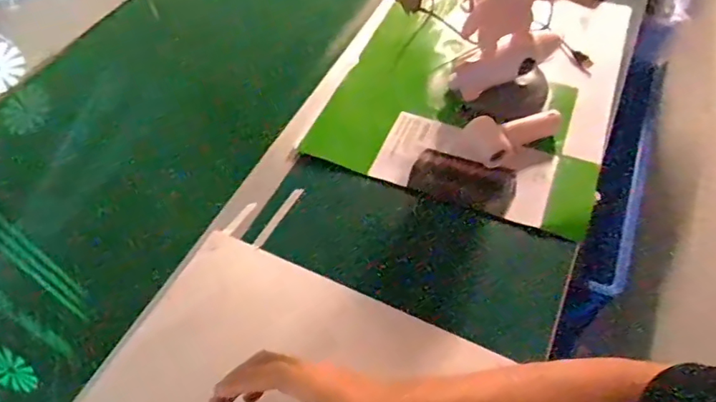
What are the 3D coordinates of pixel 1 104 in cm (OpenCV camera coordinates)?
(-50.4, -13.7, 74.5)

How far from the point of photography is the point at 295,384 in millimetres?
380

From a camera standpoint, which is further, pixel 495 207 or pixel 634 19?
pixel 634 19

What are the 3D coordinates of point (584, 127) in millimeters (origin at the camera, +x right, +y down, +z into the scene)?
(357, -116, 829)

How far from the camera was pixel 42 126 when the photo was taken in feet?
2.650

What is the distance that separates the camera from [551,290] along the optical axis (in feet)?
1.920

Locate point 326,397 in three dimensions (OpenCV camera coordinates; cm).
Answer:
(-2.3, 14.3, 38.2)

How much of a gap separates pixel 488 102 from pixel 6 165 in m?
0.696

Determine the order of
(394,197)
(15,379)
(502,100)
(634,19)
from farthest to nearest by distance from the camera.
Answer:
1. (634,19)
2. (502,100)
3. (394,197)
4. (15,379)

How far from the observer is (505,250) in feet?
1.970

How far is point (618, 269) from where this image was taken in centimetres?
81.1

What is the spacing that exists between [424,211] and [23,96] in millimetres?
612

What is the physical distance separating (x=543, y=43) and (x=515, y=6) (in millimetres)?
118

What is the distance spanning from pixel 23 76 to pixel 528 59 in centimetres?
71.1

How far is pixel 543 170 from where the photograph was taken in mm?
640

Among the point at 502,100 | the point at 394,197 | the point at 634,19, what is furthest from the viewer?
the point at 634,19

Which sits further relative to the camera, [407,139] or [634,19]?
[634,19]

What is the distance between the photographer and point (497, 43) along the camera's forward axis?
0.682 m

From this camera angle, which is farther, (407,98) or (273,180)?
(407,98)

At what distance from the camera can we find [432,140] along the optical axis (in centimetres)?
67.5

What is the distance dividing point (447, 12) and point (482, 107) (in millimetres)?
173

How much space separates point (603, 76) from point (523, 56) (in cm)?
14.9

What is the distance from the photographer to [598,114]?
78.8 centimetres
